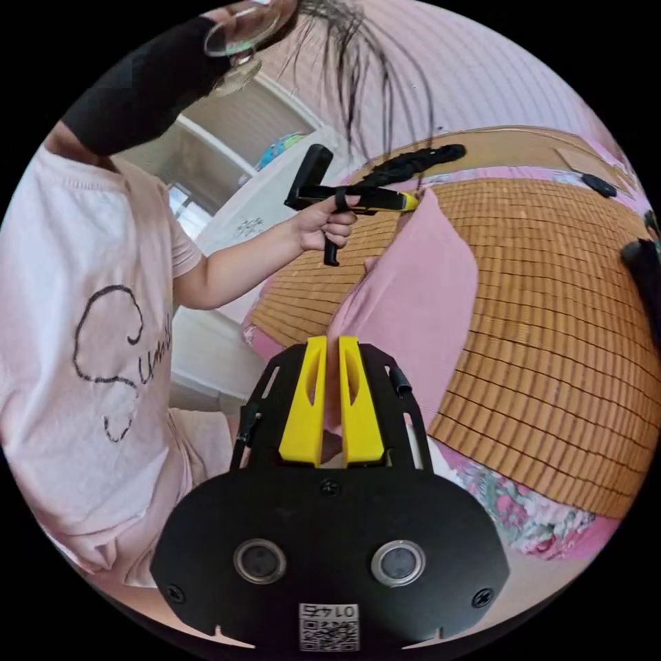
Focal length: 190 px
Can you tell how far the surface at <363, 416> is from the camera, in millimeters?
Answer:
70 mm.
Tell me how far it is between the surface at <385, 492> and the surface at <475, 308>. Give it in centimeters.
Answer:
35.9 cm.
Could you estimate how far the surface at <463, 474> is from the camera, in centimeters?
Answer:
19.1 cm.
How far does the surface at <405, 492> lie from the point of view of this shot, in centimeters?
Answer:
4.1 cm.
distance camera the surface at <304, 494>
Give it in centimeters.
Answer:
4.2 cm.
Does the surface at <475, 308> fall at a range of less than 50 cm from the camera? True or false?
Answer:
True.
